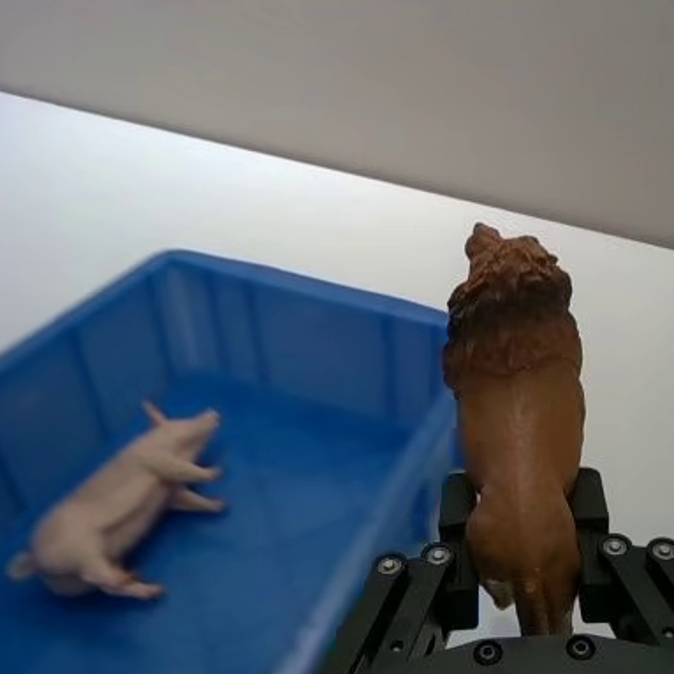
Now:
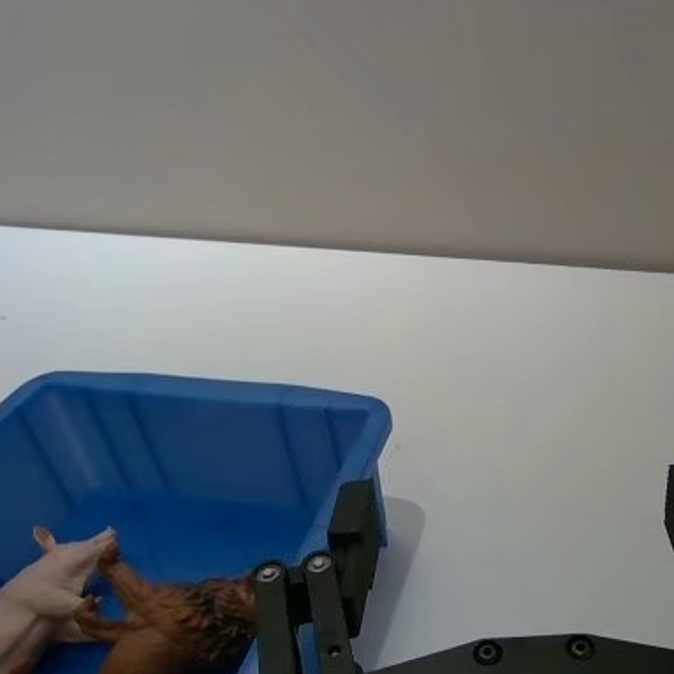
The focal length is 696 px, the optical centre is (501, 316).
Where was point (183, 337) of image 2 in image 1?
[281, 246]
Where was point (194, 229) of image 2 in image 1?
[297, 148]
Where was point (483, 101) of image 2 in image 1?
[608, 62]
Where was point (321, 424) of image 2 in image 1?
[425, 343]
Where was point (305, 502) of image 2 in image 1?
[393, 416]
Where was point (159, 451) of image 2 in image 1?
[263, 343]
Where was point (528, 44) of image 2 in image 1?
[666, 11]
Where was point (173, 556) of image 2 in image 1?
[264, 444]
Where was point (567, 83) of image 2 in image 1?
out of view
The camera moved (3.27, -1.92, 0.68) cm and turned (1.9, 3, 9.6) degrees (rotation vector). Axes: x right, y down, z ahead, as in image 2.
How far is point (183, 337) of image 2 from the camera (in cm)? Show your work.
In image 1: (281, 246)
Lens distortion: small
With the camera's turn undone = (281, 246) rotated by (-1.9, -3, -9.6) degrees = (234, 309)
Disparity in x = 234 − 183 = 51 px
Pixels from centre = 234 − 501 = -267 px
Depth = (focal length × move right − pixels from centre × move ahead) / disparity = (696 × 3.27 − (-267) × 0.68) / 51 = (2275.92 − (-181.56)) / 51 = 2457.48 / 51 = 48.2 cm
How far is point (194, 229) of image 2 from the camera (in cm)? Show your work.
In image 1: (297, 148)
Lens distortion: small
With the camera's turn undone = (297, 148) rotated by (-1.9, -3, -9.6) degrees = (235, 209)
Disparity in x = 235 − 194 = 41 px
Pixels from centre = 235 − 501 = -266 px
Depth = (focal length × move right − pixels from centre × move ahead) / disparity = (696 × 3.27 − (-266) × 0.68) / 41 = (2275.92 − (-180.88)) / 41 = 2456.8 / 41 = 59.9 cm
